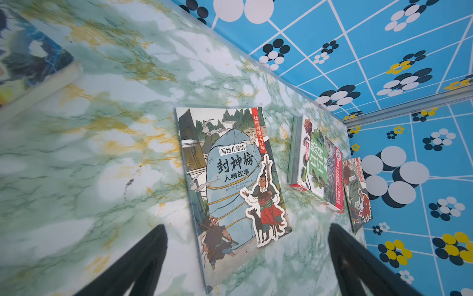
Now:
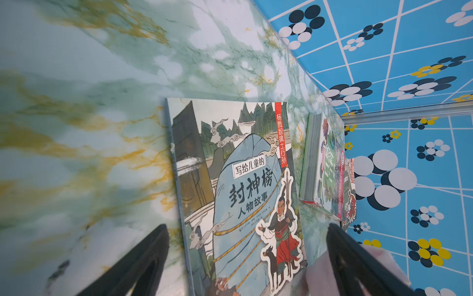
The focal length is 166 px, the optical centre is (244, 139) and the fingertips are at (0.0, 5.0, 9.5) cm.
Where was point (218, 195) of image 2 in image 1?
[209, 164]
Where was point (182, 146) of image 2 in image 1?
[184, 132]
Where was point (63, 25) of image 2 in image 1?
[130, 80]
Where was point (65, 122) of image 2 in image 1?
[132, 119]
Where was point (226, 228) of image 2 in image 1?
[216, 186]
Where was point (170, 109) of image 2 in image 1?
[177, 113]
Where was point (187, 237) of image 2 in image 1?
[189, 183]
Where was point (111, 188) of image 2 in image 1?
[150, 150]
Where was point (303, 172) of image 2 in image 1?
[290, 162]
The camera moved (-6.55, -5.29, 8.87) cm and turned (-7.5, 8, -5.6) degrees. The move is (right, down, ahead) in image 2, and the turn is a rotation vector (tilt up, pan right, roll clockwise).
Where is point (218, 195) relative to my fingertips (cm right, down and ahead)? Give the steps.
Same point in image 1: (209, 164)
Lens distortion: small
With the camera's turn undone = (209, 164) rotated by (7.5, -8, 5.6) degrees = (183, 138)
Shift in y = 138 - 195 = -57 px
Pixels from centre = 138 - 139 = -1 px
Depth = (focal length * move down - pixels from centre * move ahead) / shift = (166 * (-5.29) - (-1) * 8.87) / (-57) = (-878.14 - (-8.87)) / (-57) = -869.27 / (-57) = 15.3 cm
Right of the camera ≈ -2.4 cm
Down from the camera ≈ 4.9 cm
From the fingertips = (right, down, depth) - fingertips = (-2.4, 4.9, 15.3) - (0.0, 5.0, 9.5) = (-2.4, -0.1, 5.8) cm
Between the fingers? no
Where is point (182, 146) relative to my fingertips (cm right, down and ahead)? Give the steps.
Same point in image 1: (184, 132)
Lens distortion: small
With the camera's turn undone = (184, 132) rotated by (7.5, -8, 5.6) degrees = (157, 101)
Shift in y = 101 - 146 = -45 px
Pixels from centre = 101 - 139 = -38 px
Depth = (focal length * move down - pixels from centre * move ahead) / shift = (166 * (-5.29) - (-38) * 8.87) / (-45) = (-878.14 - (-337.06)) / (-45) = -541.08 / (-45) = 12.0 cm
Right of the camera = (x - centre x) * depth / focal length = (182 - 244) * 12.0 / 166 = -4.5 cm
Down from the camera = (y - centre y) * depth / focal length = (146 - 139) * 12.0 / 166 = 0.5 cm
From the fingertips = (right, down, depth) - fingertips = (-4.5, 0.5, 12.0) - (0.0, 5.0, 9.5) = (-4.5, -4.5, 2.5) cm
Between the fingers? no
